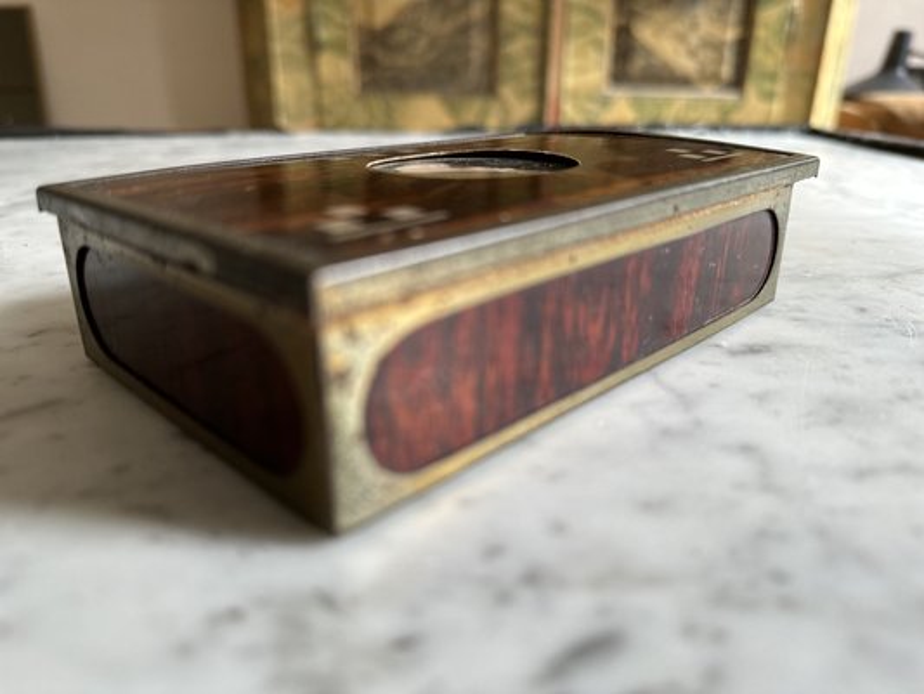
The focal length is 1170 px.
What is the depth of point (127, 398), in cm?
19.1
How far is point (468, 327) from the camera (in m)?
0.160
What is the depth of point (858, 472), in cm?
17.2
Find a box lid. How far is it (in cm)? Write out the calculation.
Position in the image: (406, 202)
Edge pixels: (45, 209), (815, 160)
Size in pixels = sqrt((815 - 45)^2 + (209 - 160)^2) = 772 px
Actual size ≈ 11.8 cm
Distance = focal length * actual size / size in pixels = 1170 * 11.8 / 772 = 17.9 cm
